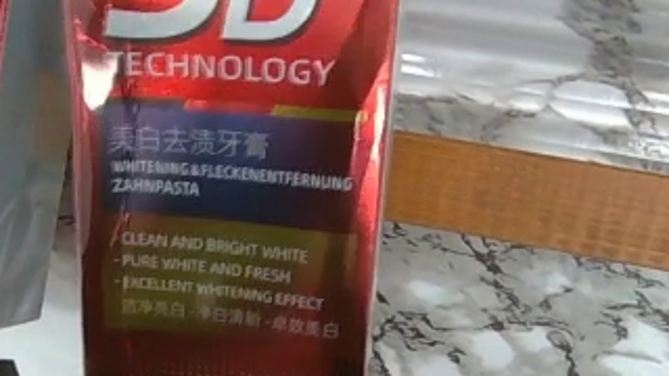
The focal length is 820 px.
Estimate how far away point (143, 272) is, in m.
0.15
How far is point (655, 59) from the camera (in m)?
0.19
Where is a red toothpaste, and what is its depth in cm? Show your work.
Location: (235, 203)
Edge pixels: (80, 224), (379, 224)
Apparent span = 379 - 80 = 299 px
Physical span ≈ 5.3 cm
Depth = focal length * physical span / apparent span = 820 * 5.3 / 299 = 14.5 cm
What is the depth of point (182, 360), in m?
0.15
